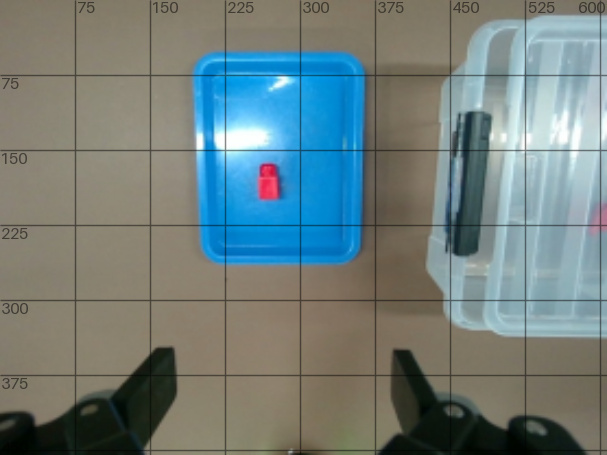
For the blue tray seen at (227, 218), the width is 26.4 centimeters.
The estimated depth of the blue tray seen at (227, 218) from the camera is 63.1 centimeters.
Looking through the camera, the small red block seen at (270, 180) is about 59.0 centimeters away.
